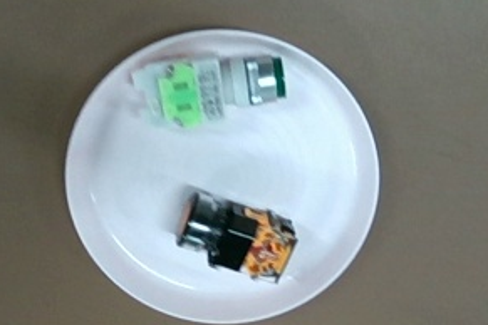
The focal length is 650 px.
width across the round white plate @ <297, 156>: 18 cm
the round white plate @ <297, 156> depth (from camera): 39 cm
